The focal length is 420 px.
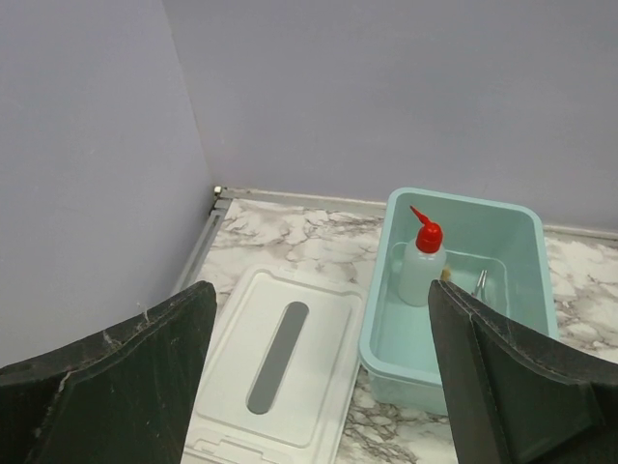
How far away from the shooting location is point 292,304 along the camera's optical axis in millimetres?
632

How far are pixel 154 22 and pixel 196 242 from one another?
1.227 ft

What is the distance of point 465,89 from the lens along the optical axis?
1.967ft

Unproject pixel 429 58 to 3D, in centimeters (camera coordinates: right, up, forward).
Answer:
(17.0, 24.5, 57.9)

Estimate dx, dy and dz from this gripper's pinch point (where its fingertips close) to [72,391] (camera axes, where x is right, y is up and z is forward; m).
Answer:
(-0.044, -0.005, -0.078)

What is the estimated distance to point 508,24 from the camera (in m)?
0.525

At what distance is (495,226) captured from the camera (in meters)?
0.597

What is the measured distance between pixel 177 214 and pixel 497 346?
69.0 centimetres

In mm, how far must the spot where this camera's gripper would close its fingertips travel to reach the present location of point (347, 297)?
509

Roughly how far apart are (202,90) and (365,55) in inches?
10.75

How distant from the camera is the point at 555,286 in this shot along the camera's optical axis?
64.8cm

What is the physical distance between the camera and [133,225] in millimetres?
604

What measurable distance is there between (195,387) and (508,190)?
0.711 metres

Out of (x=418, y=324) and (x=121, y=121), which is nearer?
(x=121, y=121)

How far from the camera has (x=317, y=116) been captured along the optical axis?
0.687 metres

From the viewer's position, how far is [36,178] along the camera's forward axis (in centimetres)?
43.0

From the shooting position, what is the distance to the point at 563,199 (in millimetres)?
700

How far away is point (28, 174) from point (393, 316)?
0.476 metres

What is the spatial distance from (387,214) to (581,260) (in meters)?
0.391

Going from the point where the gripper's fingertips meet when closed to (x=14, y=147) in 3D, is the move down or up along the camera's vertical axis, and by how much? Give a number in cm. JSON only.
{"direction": "up", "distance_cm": 9.7}

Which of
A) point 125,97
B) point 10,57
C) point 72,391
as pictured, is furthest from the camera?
point 125,97

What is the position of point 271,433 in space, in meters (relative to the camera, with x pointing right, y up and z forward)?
(-0.044, -0.242, 0.504)

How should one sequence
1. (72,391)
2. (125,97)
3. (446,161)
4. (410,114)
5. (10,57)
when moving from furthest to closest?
(446,161) → (410,114) → (125,97) → (10,57) → (72,391)

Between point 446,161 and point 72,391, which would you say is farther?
point 446,161

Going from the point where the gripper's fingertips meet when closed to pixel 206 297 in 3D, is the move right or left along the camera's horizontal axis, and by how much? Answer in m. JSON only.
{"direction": "left", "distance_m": 0.039}

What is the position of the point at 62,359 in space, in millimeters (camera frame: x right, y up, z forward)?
(-47, -24, 83)
